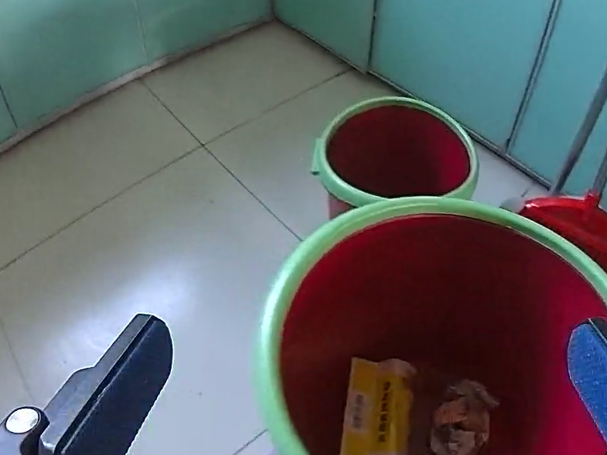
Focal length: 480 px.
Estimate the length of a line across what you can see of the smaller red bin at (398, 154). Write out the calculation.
True size ≈ 25.2 cm
Opposite edges: (313, 157), (472, 143)
Size in pixels = √((472 - 313)² + (157 - 143)²) = 160 px
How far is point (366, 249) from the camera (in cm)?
33.6
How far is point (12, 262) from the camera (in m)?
0.774
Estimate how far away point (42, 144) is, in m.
1.001
